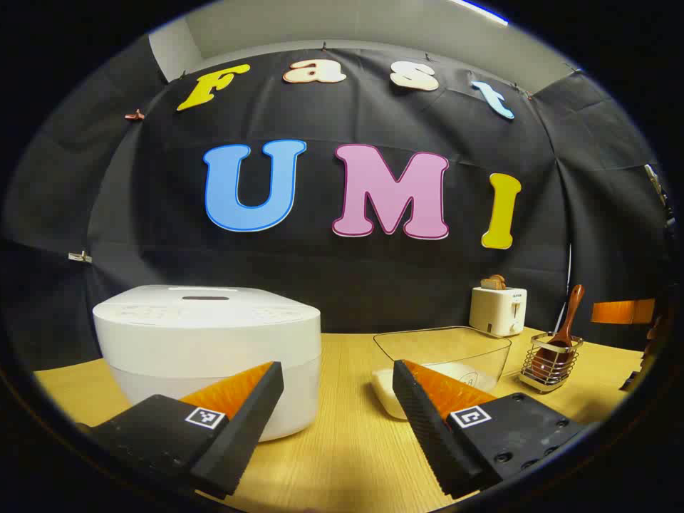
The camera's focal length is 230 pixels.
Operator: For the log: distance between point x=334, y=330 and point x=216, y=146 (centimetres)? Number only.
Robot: 76.7
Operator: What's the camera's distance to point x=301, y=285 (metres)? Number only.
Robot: 0.647
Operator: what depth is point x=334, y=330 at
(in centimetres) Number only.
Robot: 67.6
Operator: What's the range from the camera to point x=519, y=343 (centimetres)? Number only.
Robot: 43.5
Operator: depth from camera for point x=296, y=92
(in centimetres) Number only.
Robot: 58.5
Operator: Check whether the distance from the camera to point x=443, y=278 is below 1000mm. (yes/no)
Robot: Yes
